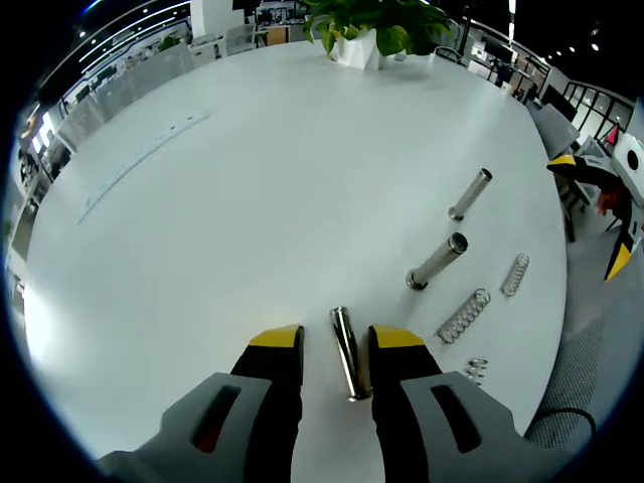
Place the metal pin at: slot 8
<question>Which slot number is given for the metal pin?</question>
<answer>Slot 8</answer>
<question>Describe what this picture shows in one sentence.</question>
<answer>A gripper with yellow-tipped fingers is positioned around a shiny metal pin on a white table, with more metal pins, some springs, a ruler and a potted plant also on the table in an office.</answer>
<question>Depth estimate for the spot at pixel 349,377, please. No need to be exact.</question>
<answer>10cm</answer>
<question>Quick one: depth of the pin near 347,352? No need to be exact.</question>
<answer>11cm</answer>
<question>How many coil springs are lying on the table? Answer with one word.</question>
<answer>Three</answer>
